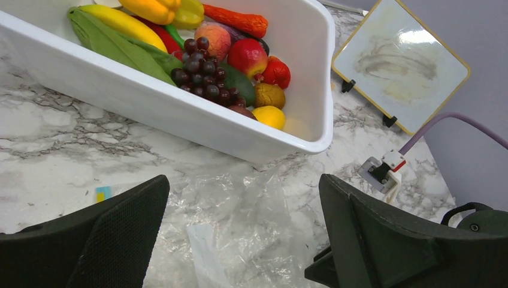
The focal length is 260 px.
The bag seen at 251,222 within 20 centimetres of the fingers' ends? Return a boolean.
false
